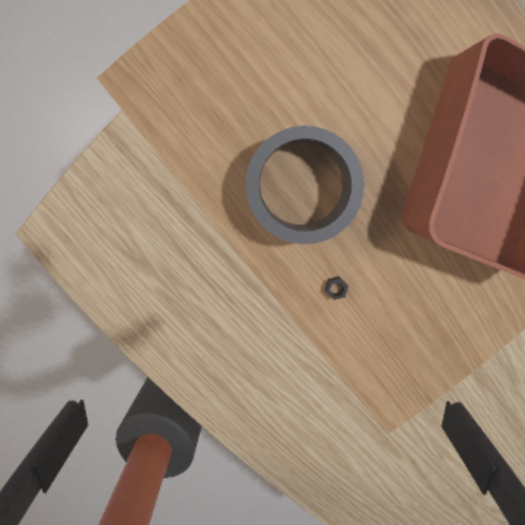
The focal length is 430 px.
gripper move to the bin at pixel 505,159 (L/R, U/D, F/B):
Right by 24.0cm; up by 8.5cm; forward by 29.2cm.
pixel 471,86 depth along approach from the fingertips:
22.1cm.
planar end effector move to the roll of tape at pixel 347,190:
Right by 7.0cm; up by 4.9cm.
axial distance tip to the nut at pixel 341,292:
28.7cm.
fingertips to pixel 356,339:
32.3cm.
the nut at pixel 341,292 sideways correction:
Right by 7.2cm.
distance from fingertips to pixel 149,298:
32.4cm.
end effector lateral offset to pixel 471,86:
Right by 16.5cm.
